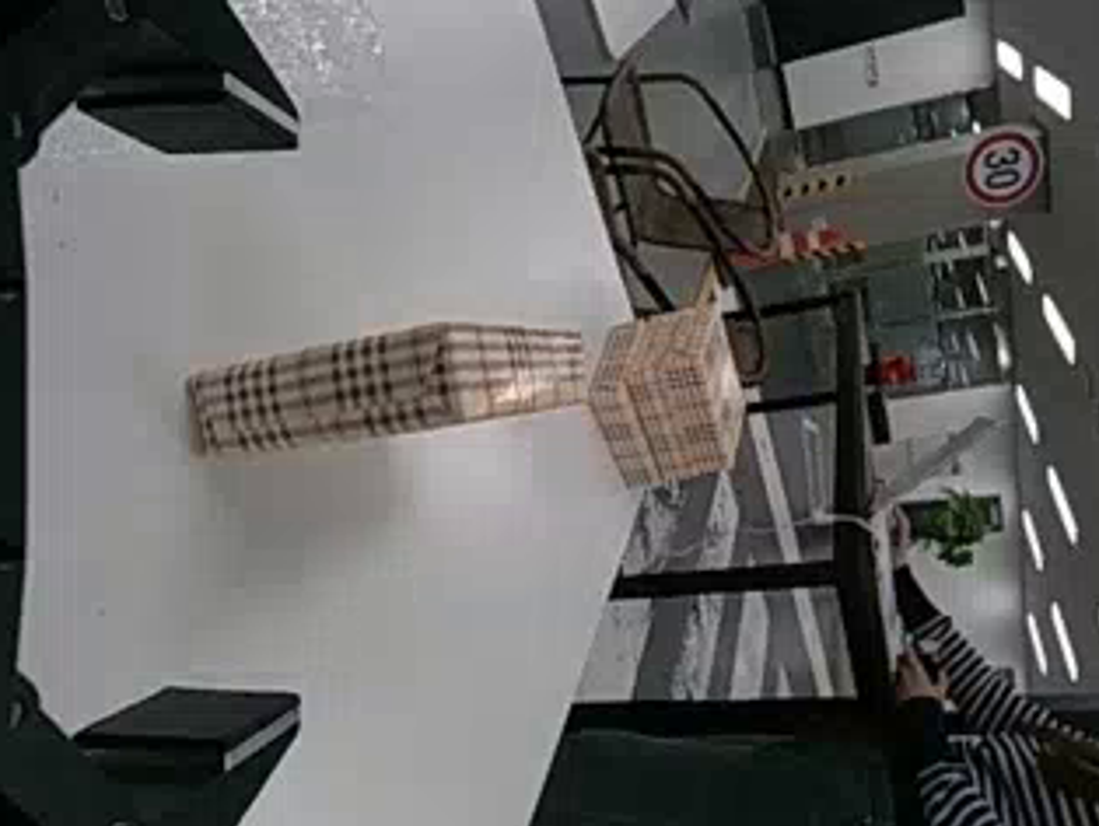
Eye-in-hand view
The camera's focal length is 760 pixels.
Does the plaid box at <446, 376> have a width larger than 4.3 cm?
nope

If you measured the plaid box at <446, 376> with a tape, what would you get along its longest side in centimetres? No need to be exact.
14

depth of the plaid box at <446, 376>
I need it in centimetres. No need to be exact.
22

